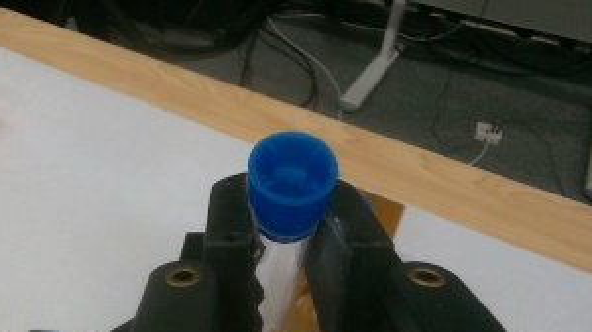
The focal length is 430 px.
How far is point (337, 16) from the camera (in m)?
1.613
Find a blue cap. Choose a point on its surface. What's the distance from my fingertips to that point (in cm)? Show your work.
Where the fingertips would meet: at (271, 213), depth: about 11.2 cm
Blue cap: at (294, 169), depth: about 8.3 cm
Ahead = object depth - fingertip depth = 8.3 - 11.2 = -2.9 cm
Right of the fingertips: about 0.2 cm
Down from the fingertips: about -1.0 cm
Straight-line distance = sqrt(ahead^2 + right^2 + down^2) = sqrt((-2.9)^2 + 0.2^2 + (-1.0)^2) = 3.1 cm
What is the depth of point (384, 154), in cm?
40.7
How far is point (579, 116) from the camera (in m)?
1.433
